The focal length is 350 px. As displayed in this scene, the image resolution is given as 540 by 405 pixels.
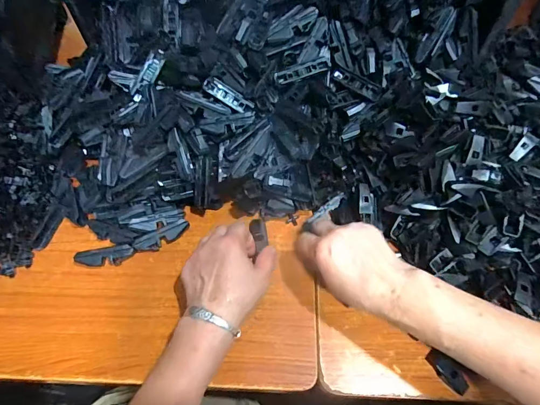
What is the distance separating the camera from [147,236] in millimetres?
449

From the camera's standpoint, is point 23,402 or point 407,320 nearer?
point 407,320

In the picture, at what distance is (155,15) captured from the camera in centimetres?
47.8

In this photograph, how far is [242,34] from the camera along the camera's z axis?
1.511 ft

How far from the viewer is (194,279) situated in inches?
14.25

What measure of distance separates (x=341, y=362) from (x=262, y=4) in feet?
1.539

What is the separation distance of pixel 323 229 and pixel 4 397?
2.780 ft

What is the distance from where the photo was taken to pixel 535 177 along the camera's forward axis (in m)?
0.433

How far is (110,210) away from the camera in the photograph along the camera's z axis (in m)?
0.461

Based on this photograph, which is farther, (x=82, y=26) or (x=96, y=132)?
(x=82, y=26)

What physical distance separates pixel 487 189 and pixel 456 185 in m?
0.039

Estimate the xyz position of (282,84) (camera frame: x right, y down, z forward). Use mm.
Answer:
(17, -160, 469)

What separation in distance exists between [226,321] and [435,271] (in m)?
0.237

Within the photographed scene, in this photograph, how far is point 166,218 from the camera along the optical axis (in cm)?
45.8

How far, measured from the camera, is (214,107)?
0.441 meters

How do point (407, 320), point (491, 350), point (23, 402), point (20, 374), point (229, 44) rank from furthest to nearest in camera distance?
1. point (23, 402)
2. point (229, 44)
3. point (20, 374)
4. point (407, 320)
5. point (491, 350)

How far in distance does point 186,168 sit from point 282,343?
248mm

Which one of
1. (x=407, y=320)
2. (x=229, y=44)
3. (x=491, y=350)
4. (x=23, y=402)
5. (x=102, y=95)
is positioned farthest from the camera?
(x=23, y=402)

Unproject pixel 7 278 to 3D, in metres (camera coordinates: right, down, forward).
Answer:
(-0.337, 0.098, 0.444)

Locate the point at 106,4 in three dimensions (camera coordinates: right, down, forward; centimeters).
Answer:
(-24.5, -29.7, 51.8)

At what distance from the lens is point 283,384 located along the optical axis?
36.4 cm

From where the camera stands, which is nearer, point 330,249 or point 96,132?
point 330,249

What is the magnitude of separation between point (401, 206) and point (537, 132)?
24.6 centimetres
